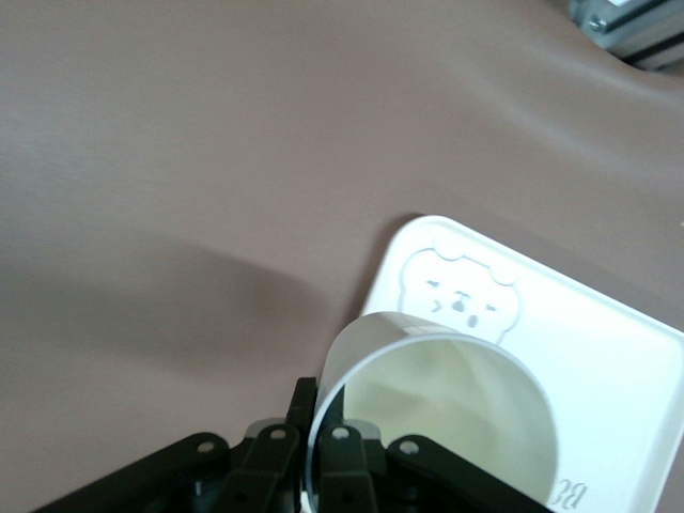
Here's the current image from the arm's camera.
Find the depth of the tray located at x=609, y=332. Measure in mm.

331

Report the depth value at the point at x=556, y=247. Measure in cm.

31.5

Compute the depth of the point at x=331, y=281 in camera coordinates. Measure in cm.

27.3

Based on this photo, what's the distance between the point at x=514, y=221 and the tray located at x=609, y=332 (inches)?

5.0

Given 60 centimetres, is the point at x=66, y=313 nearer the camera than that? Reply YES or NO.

YES

